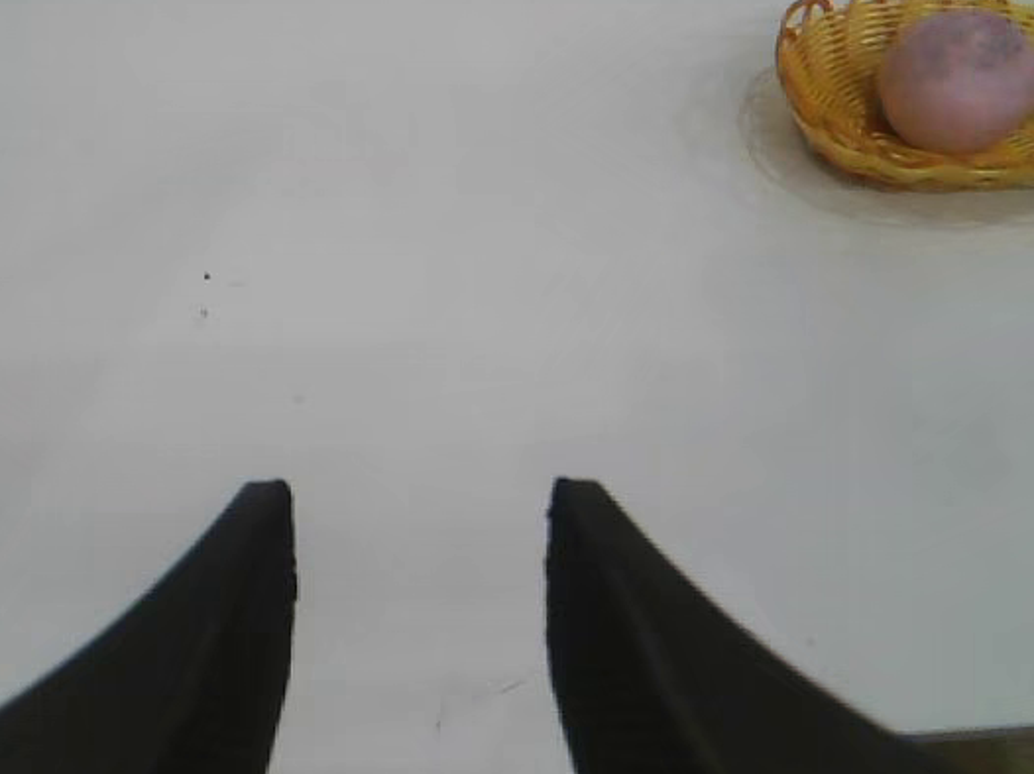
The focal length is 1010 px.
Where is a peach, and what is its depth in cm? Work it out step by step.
Position in the image: (958, 81)
Endpoints: (956, 8), (956, 154)
Apparent size = 154 - 8 = 146 px
True size ≈ 6.0 cm
Depth = focal length × true size / apparent size = 1010 × 6.0 / 146 = 41.5 cm
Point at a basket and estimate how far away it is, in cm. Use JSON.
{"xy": [822, 93], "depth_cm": 45.1}
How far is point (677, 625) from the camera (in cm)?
8.8
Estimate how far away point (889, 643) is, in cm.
32.8
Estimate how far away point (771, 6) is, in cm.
52.0
